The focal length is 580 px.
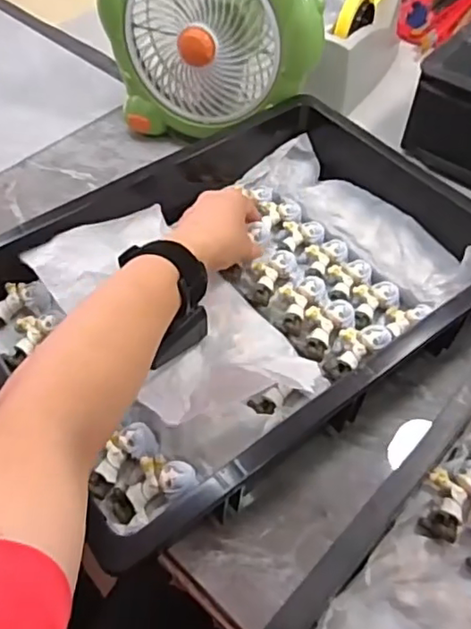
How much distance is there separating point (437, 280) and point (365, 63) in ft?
1.158

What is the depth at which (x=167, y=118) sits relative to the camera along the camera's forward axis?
71.1 centimetres

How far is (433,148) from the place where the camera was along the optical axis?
70.1 cm

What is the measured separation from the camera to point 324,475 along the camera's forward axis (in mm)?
488

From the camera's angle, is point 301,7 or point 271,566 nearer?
point 271,566

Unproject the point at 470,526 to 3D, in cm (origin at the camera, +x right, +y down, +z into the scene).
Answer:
(16.8, 15.2, 43.1)

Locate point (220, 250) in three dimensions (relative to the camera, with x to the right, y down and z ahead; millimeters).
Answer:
(-13, -50, 453)

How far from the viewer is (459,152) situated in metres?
0.683

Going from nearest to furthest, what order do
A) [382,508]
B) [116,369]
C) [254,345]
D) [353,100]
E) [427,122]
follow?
[116,369] < [382,508] < [254,345] < [427,122] < [353,100]

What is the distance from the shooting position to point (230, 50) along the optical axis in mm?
691

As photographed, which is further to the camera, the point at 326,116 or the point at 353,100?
the point at 353,100

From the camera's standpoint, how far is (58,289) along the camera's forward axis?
0.485 metres

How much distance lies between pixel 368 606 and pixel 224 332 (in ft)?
0.746

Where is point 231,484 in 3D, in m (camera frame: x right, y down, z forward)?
(-0.004, 0.113, 0.391)

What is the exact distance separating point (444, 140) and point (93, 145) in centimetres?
42.9

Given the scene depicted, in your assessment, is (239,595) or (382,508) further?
(239,595)

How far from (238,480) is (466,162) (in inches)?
19.25

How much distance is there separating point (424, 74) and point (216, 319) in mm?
384

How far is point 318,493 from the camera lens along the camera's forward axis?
478 millimetres

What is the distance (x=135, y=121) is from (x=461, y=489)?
55.0 centimetres

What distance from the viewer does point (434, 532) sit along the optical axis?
42.2cm

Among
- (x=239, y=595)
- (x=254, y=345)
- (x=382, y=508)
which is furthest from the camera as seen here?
(x=254, y=345)

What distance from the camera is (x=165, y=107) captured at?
2.303ft
